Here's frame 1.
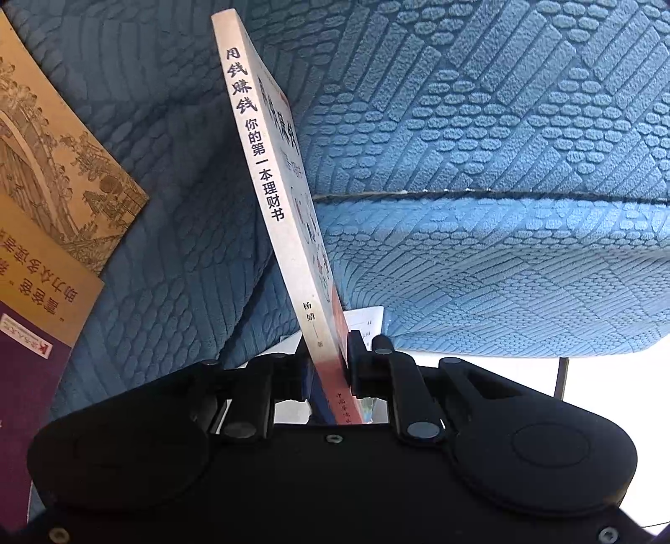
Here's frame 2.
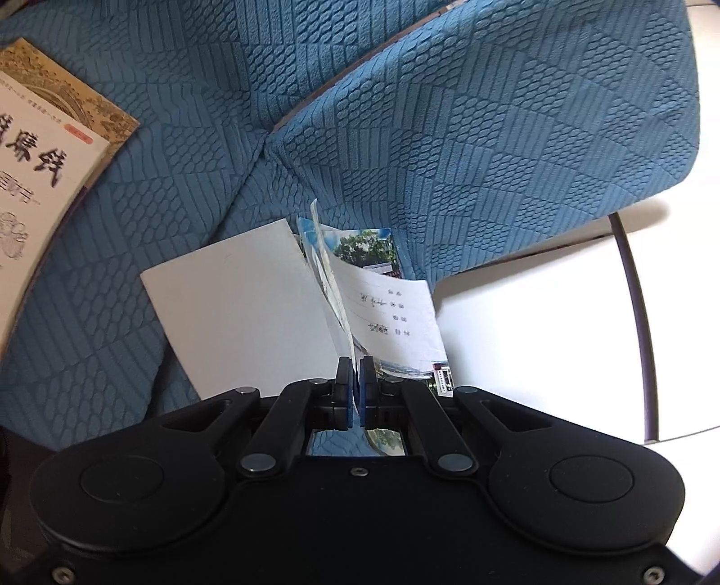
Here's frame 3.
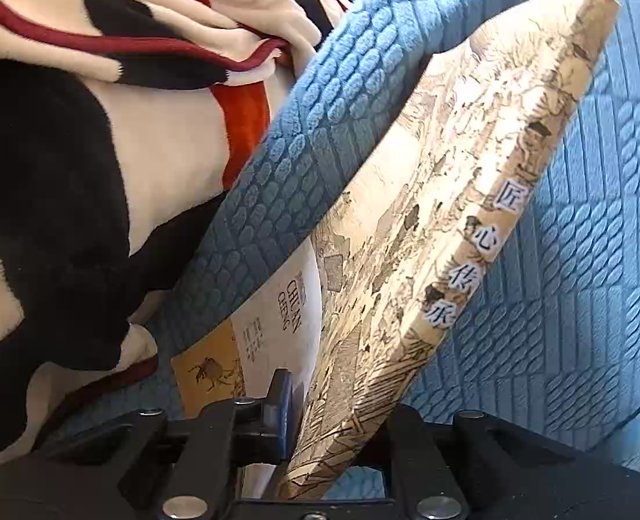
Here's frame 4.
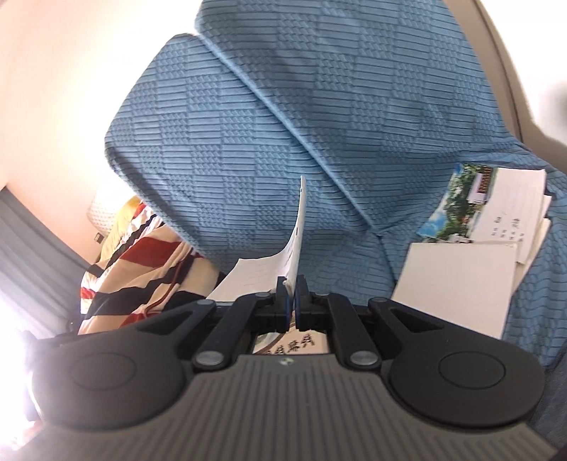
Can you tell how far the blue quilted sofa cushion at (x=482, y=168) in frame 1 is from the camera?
205mm
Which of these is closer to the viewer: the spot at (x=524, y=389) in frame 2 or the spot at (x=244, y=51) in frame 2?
the spot at (x=244, y=51) in frame 2
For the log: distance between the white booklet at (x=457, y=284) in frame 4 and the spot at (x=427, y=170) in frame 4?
211mm
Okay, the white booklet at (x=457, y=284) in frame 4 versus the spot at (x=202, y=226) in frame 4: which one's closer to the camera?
the white booklet at (x=457, y=284) in frame 4
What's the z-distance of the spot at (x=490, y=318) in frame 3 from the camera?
305mm
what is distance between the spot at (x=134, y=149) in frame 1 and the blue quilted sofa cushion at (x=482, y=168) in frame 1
223mm
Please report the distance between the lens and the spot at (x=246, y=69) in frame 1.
86mm
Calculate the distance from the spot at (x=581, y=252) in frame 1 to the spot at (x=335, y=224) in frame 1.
224mm
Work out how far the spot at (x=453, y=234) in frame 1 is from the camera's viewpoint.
239mm
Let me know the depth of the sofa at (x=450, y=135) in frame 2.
332mm
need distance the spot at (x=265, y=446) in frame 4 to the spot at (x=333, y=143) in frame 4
400mm
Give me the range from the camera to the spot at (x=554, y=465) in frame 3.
70mm
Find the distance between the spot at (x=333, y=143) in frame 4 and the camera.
388mm
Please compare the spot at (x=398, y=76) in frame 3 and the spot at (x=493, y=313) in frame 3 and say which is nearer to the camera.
the spot at (x=398, y=76) in frame 3
